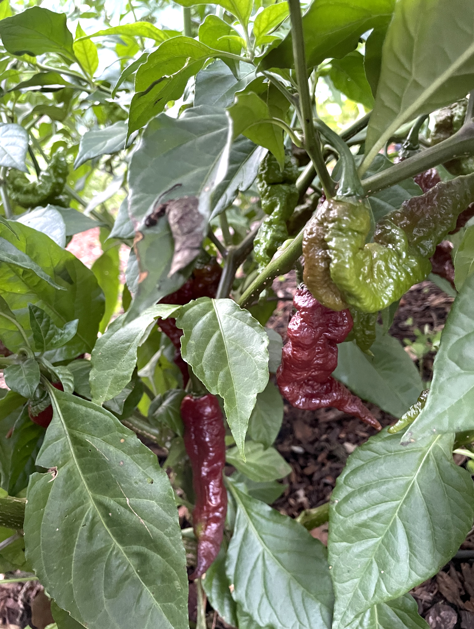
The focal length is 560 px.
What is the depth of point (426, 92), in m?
0.267
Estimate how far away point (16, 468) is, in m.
0.349
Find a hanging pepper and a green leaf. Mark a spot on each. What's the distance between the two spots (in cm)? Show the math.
Hanging pepper: at (206, 475), depth ≈ 41.8 cm
Green leaf: at (226, 355), depth ≈ 29.7 cm
Difference in the image plane ≈ 9.9 cm
Depth difference = 41.8 − 29.7 = 12.1 cm
Straight-line distance = √(difference in the image plane² + depth difference²) = √(9.9² + 12.1²) = 15.6 cm
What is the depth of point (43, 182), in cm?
46.2
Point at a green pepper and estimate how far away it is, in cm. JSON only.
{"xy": [275, 205], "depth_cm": 34.5}
